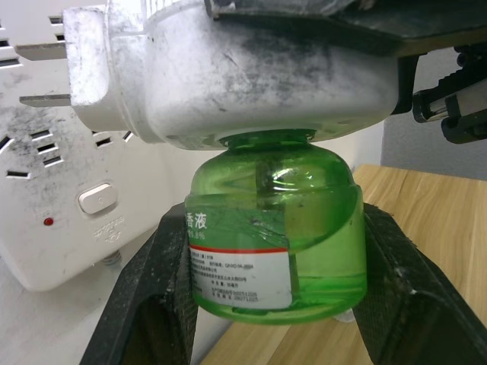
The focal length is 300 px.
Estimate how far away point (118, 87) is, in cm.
6.1
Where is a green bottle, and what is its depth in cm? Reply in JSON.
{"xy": [275, 205], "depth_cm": 6.0}
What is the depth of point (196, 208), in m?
0.07
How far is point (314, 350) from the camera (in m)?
0.27
